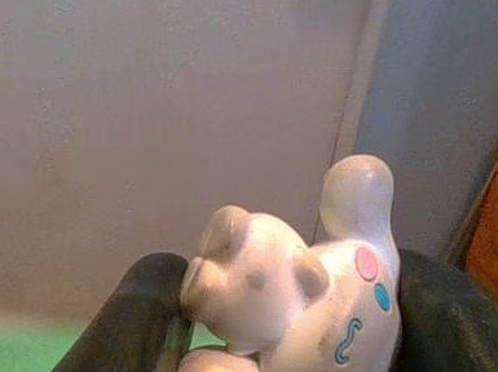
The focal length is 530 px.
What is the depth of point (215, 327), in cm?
8.2
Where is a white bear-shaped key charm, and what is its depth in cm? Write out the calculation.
Pixel: (305, 317)
Edges: (183, 287), (394, 298)
Size in the image = √((394 − 183)² + (298 − 287)²) = 211 px
Actual size ≈ 3.4 cm
Distance from the camera = focal length × actual size / size in the image = 530 × 3.4 / 211 = 8.5 cm
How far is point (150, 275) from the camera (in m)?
0.089
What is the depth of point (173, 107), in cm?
80.8
